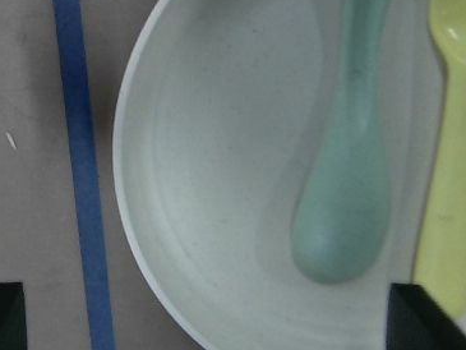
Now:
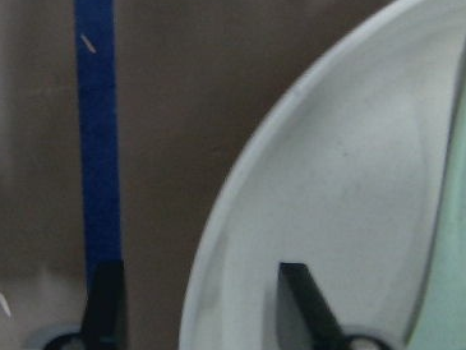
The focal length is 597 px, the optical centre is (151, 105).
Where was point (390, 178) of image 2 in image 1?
[291, 50]
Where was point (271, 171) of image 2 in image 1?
[193, 44]
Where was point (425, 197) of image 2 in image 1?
[323, 65]
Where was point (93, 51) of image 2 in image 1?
out of view
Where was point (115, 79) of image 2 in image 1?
out of view
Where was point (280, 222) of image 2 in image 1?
[203, 83]
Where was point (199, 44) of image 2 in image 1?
out of view
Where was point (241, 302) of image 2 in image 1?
[178, 143]
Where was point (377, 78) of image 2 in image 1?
out of view
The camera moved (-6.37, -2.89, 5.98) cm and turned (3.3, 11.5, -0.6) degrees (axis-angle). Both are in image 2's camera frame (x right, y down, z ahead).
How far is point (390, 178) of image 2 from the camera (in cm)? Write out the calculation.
Match in image 1: (291, 50)
Lens distortion: small
Corrected for the turn = (291, 50) rotated by (-3.3, -11.5, 0.6) degrees = (169, 86)
Parallax in x = 169 - 390 = -221 px
Pixels from centre = 169 - 151 = 18 px
Depth = (focal length × move right - pixels from centre × move ahead) / parallax = (597 × (-6.37) - 18 × 5.98) / (-221) = (-3802.89 - 107.64) / (-221) = -3910.53 / (-221) = 17.7 cm
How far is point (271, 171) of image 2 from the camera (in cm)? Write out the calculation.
Match in image 1: (193, 44)
Lens distortion: small
Corrected for the turn = (193, 44) rotated by (-3.3, -11.5, 0.6) degrees = (73, 78)
Parallax in x = 73 - 271 = -198 px
Pixels from centre = 73 - 151 = -78 px
Depth = (focal length × move right - pixels from centre × move ahead) / parallax = (597 × (-6.37) - (-78) × 5.98) / (-198) = (-3802.89 - (-466.44)) / (-198) = -3336.45 / (-198) = 16.9 cm
